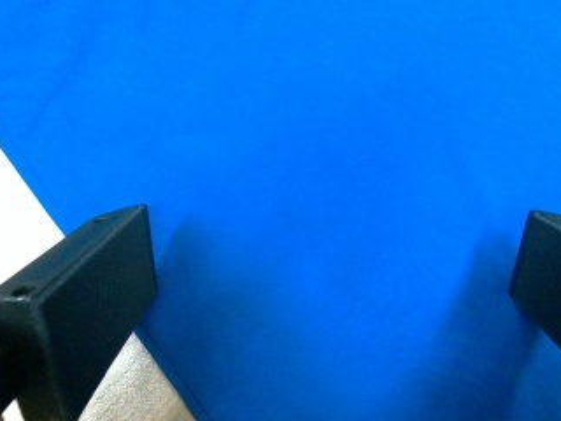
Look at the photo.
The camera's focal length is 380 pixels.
depth at the spot at column 305, row 195 (millimetres): 118
the spot at column 228, row 142 minus the spot at column 200, row 400 depth (millimetres): 23
estimated 3D distance, the spot at column 305, row 195 to the spot at column 228, row 142 (millimetres): 32
spatial distance the spot at column 377, row 97 to the spot at column 353, row 251 (millimetres): 53
